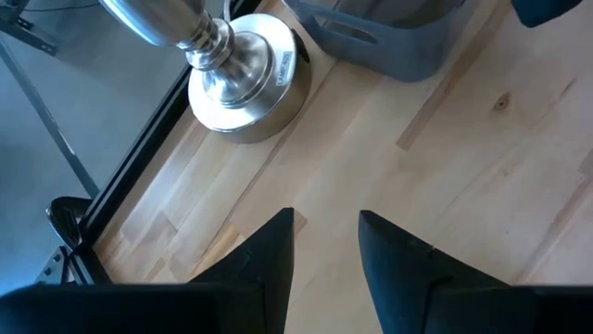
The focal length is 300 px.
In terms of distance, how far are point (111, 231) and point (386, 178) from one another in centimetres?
33.2

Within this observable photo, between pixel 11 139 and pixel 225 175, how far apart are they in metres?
2.896

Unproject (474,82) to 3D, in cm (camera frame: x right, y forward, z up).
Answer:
(14.2, 24.1, 7.1)

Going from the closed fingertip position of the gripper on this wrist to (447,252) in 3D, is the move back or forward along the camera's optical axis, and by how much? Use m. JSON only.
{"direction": "forward", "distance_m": 0.110}

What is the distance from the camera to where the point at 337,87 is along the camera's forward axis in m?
0.291

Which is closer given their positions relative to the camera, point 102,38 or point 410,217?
point 410,217

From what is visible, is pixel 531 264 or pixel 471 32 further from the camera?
pixel 471 32

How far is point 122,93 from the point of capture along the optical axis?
1876mm

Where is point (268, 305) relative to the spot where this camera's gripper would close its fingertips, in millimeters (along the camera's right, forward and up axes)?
(-17, -44, -11)

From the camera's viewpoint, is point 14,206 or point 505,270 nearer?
point 505,270

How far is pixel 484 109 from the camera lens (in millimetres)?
233

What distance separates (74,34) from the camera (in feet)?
7.515

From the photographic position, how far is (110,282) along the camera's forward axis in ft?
1.123

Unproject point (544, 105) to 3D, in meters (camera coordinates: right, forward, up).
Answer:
(0.180, 0.217, 0.047)

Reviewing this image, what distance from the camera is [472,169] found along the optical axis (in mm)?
227

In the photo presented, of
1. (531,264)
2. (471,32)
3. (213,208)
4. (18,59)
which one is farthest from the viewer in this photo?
(18,59)

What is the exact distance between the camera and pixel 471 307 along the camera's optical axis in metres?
0.046

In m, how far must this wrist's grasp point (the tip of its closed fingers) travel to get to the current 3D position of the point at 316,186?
0.165

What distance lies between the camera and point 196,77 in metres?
0.315

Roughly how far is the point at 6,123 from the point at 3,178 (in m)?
0.497

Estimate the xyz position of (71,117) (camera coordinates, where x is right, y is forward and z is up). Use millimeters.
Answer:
(-1555, 2031, 358)

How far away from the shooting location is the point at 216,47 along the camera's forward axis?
0.818 feet

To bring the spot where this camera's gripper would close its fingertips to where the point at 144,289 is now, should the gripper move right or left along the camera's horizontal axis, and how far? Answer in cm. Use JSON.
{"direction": "left", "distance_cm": 2.9}

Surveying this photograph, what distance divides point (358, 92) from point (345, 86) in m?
0.015

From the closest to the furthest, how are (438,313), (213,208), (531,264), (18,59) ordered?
(438,313)
(531,264)
(213,208)
(18,59)

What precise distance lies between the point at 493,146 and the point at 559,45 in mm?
89

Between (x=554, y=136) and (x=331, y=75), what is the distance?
0.611ft
